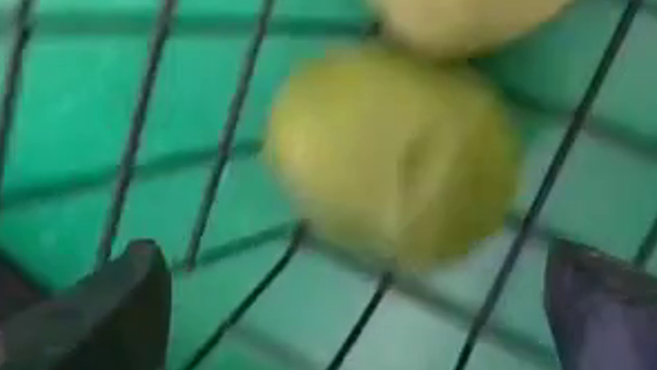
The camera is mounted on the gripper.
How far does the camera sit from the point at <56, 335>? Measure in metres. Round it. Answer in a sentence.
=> The point at <56, 335> sits 0.07 metres from the camera.
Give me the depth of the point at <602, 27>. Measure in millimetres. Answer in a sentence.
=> Seen from the camera, the point at <602, 27> lies at a depth of 162 millimetres.
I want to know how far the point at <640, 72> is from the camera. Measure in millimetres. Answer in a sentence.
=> The point at <640, 72> appears at a camera distance of 162 millimetres.
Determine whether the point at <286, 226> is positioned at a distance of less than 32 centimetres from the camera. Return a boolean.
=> true
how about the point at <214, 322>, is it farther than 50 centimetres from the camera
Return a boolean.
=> false
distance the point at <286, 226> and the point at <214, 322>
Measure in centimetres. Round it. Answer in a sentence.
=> The real-world distance between the point at <286, 226> and the point at <214, 322> is approximately 4 centimetres.
